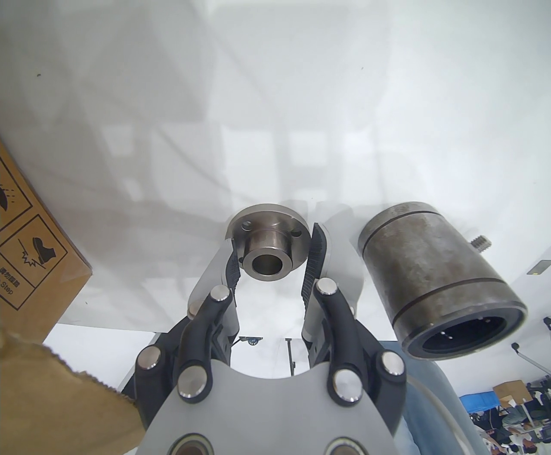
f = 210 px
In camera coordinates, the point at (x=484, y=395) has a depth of 2.1 m.
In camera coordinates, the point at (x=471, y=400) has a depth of 2.1 m.
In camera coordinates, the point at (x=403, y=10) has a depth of 0.1 m.
